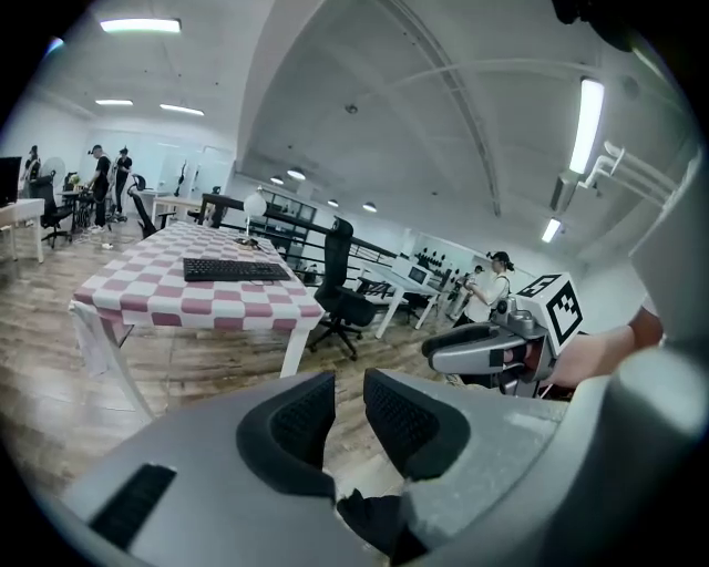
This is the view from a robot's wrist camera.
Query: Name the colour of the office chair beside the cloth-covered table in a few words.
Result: Black
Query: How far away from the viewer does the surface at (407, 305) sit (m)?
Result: 3.46
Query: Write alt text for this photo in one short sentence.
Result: A wide-angle view from a gripper shows a bright room with desks, office chairs and several people standing around.
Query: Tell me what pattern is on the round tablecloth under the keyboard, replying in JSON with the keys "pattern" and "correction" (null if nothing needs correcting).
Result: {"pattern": "checkered", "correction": "The cloth-covered table is rectangular, not round."}
